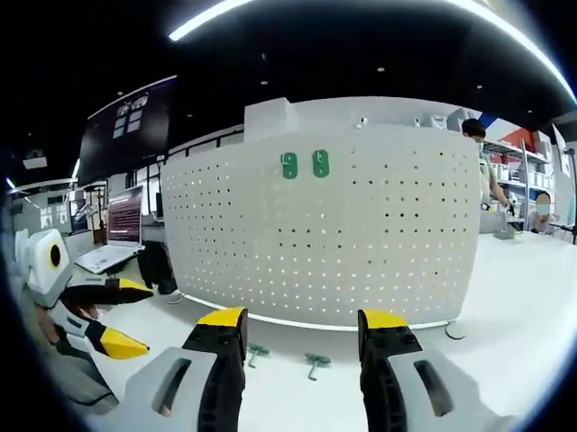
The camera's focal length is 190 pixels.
The depth of the spot at x=203, y=301 is 425 mm.
Of the two, the spot at x=319, y=115 and the spot at x=193, y=216, the farther is the spot at x=319, y=115.
The spot at x=331, y=119 lies at roughly 2562 mm from the camera.
The estimated depth of the spot at x=259, y=62 from the camera is 1809 mm.
The range from the camera to the spot at x=459, y=204 is 238 mm.
The z-distance from the camera to the spot at x=174, y=292 is 463 mm.
